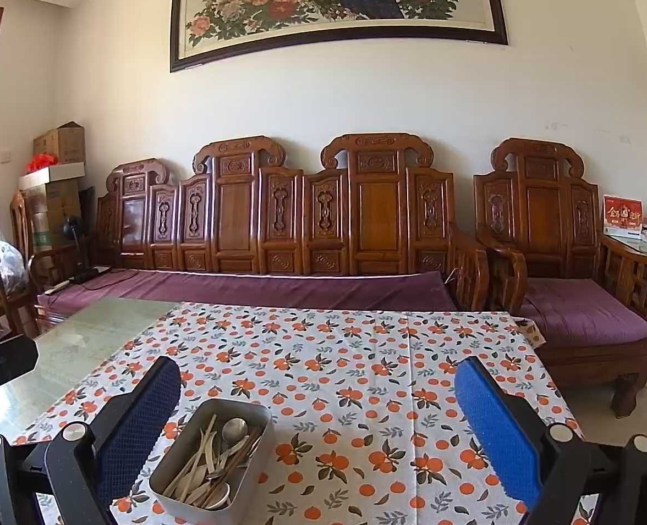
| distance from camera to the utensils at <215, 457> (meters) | 0.42 |
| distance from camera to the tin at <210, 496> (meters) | 0.33 |
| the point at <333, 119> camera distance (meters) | 1.53 |
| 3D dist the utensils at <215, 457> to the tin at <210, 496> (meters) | 0.09 |
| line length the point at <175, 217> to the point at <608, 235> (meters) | 2.29 |
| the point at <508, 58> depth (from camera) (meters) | 1.26 |
